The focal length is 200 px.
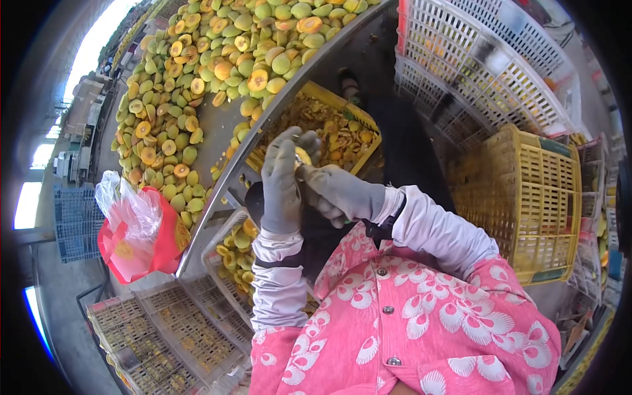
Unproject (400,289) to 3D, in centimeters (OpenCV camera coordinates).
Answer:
(10.8, 11.8, 25.7)

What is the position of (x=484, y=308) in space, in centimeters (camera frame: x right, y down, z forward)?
(18.7, 11.9, 15.9)

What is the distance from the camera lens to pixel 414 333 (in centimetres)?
17.6

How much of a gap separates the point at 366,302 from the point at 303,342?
0.362 ft

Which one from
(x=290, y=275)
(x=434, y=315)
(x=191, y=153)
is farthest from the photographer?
(x=191, y=153)

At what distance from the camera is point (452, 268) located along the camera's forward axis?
0.276 meters

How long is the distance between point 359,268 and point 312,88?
23.60 inches

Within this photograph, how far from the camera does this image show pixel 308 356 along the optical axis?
218mm

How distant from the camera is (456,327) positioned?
0.151m

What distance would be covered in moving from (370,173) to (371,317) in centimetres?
63.9

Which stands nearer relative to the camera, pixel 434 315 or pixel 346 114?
pixel 434 315

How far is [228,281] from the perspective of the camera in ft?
2.400

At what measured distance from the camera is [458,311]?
16.6cm

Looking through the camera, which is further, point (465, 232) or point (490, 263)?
point (465, 232)

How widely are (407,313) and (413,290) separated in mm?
37

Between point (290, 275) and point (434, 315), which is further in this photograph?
point (290, 275)

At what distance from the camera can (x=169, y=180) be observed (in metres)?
0.521

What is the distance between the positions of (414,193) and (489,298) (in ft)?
0.588

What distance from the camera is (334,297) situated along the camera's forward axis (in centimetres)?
32.5

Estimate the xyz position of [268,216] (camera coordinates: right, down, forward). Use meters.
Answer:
(-0.082, 0.014, 0.291)

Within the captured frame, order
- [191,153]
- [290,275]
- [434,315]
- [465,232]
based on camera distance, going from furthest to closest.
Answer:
[191,153] → [290,275] → [465,232] → [434,315]

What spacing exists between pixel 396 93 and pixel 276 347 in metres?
0.938

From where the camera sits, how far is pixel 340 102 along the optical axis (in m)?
0.560
